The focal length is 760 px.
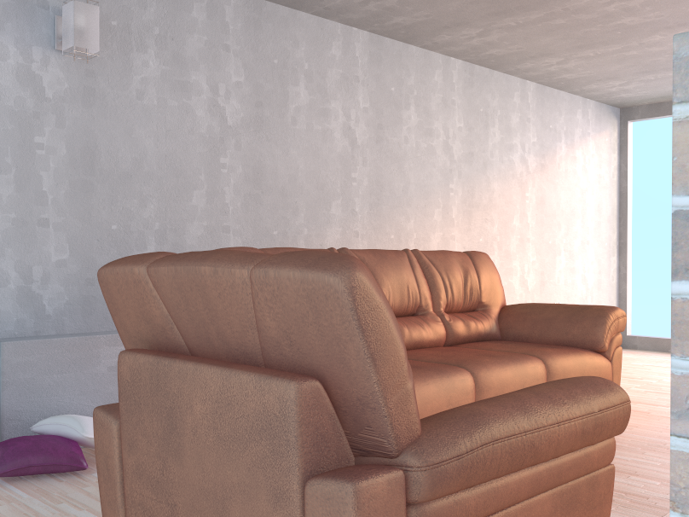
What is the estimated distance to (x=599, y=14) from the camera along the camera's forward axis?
4804 mm

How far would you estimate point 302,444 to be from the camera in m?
1.27

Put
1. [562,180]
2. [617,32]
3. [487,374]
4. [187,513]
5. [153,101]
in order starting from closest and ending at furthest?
[187,513] → [487,374] → [153,101] → [617,32] → [562,180]

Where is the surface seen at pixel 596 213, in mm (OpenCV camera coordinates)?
(2486, -442, 7405)

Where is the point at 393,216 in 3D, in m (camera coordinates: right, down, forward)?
(0.35, -0.30, 5.39)

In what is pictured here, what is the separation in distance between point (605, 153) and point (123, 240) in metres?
5.28

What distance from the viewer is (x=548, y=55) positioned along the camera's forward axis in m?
5.77

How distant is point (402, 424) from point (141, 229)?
303 centimetres

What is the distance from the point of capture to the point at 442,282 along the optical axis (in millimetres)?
4165

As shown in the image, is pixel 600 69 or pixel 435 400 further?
pixel 600 69

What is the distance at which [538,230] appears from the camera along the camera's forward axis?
6.69 metres

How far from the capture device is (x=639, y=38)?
209 inches

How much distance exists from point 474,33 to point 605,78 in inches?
72.5

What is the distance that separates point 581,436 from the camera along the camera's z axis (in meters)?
1.59

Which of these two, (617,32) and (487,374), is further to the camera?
(617,32)

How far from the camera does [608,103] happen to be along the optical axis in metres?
7.50

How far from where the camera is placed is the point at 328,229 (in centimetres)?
496

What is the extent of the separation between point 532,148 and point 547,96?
543 mm

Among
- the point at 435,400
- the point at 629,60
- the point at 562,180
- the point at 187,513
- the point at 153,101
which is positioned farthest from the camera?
the point at 562,180

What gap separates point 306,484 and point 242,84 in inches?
140

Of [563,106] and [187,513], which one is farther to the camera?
[563,106]

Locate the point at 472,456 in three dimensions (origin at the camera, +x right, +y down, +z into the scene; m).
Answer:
(0.23, 0.35, 1.33)

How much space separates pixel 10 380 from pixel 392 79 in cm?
324
